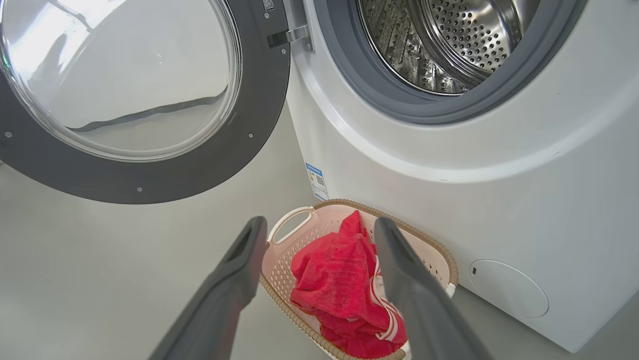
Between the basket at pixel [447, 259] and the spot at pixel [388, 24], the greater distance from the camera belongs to the spot at pixel [388, 24].
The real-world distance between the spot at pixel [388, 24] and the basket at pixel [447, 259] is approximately 0.449 meters.
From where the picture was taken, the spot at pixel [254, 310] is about 0.491 meters away.
